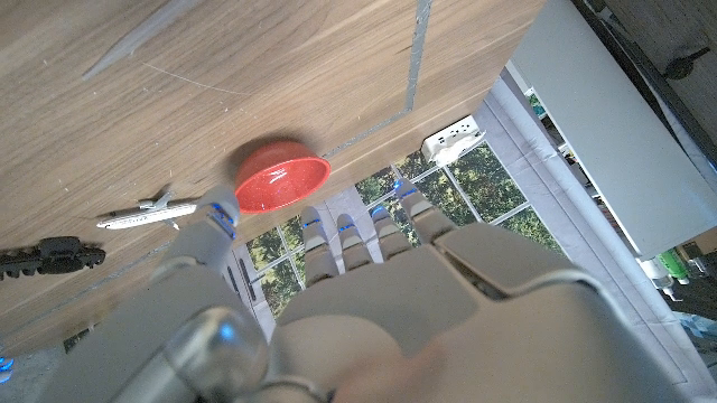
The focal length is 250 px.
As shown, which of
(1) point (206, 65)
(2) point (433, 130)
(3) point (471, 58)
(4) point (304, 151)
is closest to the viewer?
(1) point (206, 65)

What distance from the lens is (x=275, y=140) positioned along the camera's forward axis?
1.222 ft

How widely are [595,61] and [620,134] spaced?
0.38 meters

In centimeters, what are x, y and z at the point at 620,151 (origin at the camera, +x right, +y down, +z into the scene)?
(134.9, -25.7, 126.5)

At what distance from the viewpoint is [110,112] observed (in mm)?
224

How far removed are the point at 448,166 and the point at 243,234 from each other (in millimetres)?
604

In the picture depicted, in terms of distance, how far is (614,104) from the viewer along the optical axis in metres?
1.29

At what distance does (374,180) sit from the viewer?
745 mm

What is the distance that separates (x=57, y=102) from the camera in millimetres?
198

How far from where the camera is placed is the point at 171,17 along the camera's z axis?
182mm

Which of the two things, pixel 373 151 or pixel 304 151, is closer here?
pixel 304 151

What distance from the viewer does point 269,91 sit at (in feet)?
0.94

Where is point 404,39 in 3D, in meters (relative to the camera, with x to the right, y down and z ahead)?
(0.064, -0.190, 0.308)

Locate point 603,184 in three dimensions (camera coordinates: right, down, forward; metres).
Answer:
(1.267, -0.106, 1.267)

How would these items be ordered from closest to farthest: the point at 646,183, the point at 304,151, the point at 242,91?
the point at 242,91, the point at 304,151, the point at 646,183

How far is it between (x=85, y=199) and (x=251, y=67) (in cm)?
26.1

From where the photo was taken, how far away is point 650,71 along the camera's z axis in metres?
1.20

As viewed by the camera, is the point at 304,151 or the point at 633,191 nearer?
the point at 304,151

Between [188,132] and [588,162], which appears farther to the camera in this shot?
[588,162]

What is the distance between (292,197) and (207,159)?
0.530 ft

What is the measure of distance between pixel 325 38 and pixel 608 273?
30.52 inches

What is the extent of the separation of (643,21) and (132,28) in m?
1.85

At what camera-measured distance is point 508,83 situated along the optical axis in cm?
65.0
